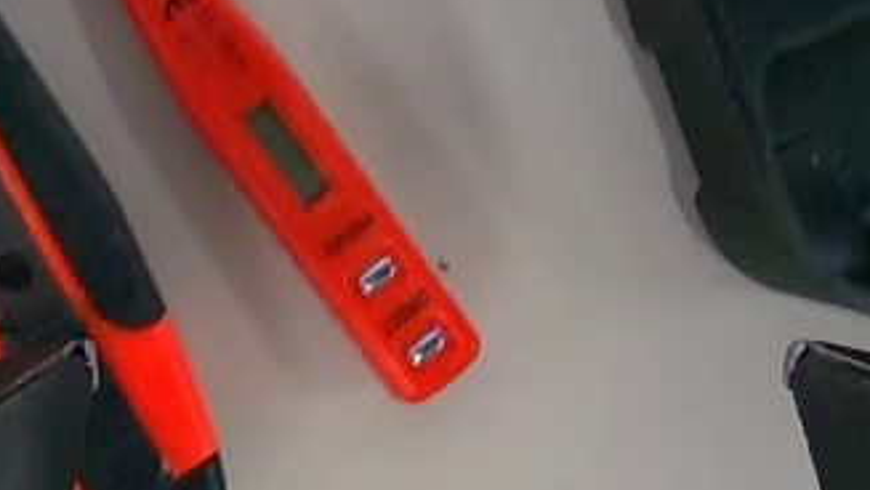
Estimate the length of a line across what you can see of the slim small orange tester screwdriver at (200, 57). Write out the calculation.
Physical span ≈ 1.5 cm
Edges: (168, 81), (250, 22)
Apparent span = √((250 − 168)² + (81 − 22)²) = 101 px
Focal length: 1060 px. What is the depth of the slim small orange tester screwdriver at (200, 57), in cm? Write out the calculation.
Distance from the camera = focal length × physical span ÷ apparent span = 1060 × 1.5 ÷ 101 = 15.7 cm
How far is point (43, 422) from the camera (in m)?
0.091
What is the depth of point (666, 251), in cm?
19.2
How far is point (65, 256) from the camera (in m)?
0.151
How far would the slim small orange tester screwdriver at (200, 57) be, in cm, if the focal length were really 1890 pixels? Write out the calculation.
Distance from the camera = focal length × physical span ÷ apparent span = 1890 × 1.5 ÷ 101 = 28.1 cm
